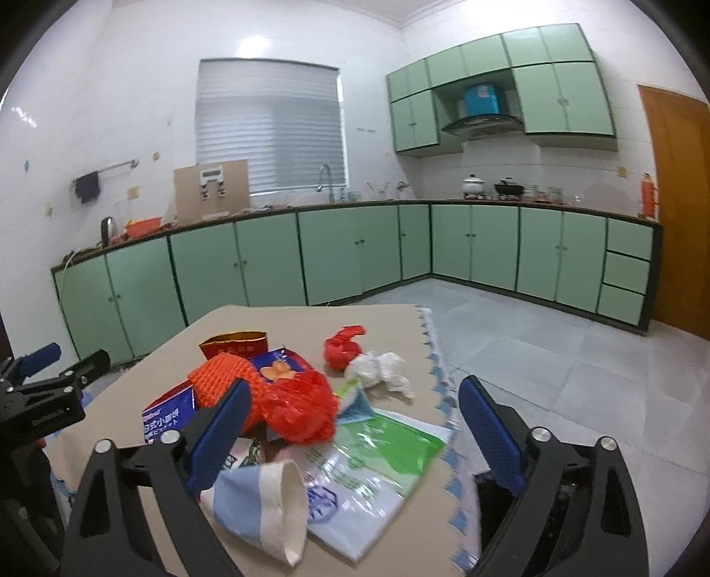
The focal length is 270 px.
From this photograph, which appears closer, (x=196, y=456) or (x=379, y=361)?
(x=196, y=456)

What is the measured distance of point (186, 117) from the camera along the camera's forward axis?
1.486m

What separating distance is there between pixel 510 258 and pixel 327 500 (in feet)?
7.255

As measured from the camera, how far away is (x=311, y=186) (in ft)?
7.520

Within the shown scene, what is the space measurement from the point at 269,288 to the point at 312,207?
0.637 metres

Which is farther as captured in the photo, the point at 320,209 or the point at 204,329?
the point at 320,209

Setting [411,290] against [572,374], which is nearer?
[572,374]

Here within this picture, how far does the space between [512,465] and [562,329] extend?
1838 mm

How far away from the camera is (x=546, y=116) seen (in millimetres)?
1307

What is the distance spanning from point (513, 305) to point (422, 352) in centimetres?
180.2

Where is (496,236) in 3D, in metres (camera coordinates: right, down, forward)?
(1.149, -0.545, 1.966)

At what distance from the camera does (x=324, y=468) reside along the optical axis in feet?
0.666

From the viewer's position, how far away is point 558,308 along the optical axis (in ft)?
5.388

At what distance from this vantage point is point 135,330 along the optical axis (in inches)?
50.62

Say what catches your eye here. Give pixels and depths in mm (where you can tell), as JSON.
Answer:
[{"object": "wooden door", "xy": [679, 214]}, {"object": "paper cup", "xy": [266, 511], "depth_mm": 136}, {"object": "white tissue wad", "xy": [380, 368], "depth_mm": 328}, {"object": "red plastic bag", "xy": [301, 412], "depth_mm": 197}, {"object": "black-lined bin", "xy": [486, 498]}, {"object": "green-and-white bag", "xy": [373, 466], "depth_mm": 206}]

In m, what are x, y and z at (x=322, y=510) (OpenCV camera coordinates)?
(-0.025, 0.158, 0.163)

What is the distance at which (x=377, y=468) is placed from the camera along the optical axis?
0.671ft

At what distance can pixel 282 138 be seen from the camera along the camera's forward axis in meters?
2.028
